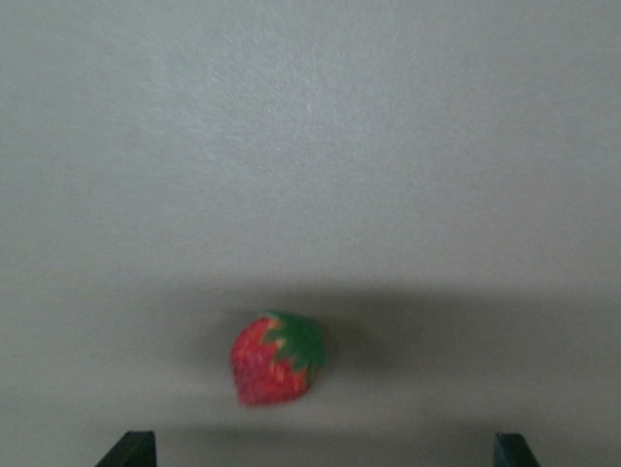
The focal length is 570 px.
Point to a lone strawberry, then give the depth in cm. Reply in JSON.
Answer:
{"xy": [278, 360], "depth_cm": 18.9}

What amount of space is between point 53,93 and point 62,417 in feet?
0.397

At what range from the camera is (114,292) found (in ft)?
0.720

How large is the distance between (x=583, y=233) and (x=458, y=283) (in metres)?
0.052

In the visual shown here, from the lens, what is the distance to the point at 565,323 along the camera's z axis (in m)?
0.212

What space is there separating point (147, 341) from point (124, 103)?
8.8 cm

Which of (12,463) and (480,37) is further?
(12,463)

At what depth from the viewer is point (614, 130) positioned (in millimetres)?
206

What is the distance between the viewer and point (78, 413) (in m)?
0.224

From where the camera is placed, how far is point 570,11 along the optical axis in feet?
0.667

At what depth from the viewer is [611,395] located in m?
0.213

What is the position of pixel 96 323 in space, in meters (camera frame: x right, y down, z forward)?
(-0.079, 0.034, 0.221)

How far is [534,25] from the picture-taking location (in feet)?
0.671

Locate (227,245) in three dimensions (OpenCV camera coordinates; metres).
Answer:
(-0.030, 0.004, 0.216)

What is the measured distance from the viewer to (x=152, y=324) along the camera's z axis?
0.721 ft

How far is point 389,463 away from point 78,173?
0.160 metres
